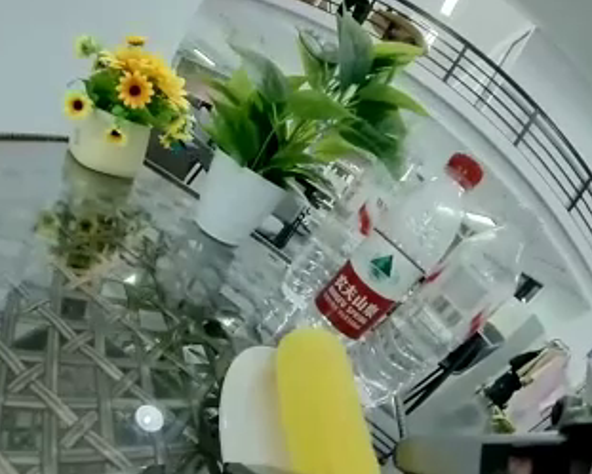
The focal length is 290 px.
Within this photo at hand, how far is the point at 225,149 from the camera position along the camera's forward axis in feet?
1.046

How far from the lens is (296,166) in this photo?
0.359m

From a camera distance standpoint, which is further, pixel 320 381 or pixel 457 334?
pixel 457 334

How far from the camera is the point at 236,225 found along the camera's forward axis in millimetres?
374

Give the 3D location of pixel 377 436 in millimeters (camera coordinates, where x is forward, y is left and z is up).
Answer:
(245, -92, -182)

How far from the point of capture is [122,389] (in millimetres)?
123

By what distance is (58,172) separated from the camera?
28.5 cm

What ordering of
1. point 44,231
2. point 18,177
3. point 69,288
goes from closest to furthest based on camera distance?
point 69,288 < point 44,231 < point 18,177

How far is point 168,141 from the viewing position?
42.7 centimetres

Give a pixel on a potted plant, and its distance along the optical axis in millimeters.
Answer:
(292, 126), 332 millimeters

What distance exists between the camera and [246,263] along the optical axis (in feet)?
1.260

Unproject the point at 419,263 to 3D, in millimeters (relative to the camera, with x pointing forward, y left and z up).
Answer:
(261, -107, -19)

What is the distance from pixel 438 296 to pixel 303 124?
0.217 meters

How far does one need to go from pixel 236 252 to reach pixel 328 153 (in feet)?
0.554

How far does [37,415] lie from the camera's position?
0.077 metres

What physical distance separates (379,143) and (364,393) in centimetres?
26.3

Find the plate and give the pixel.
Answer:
(244,404)

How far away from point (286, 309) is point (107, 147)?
11.90 inches
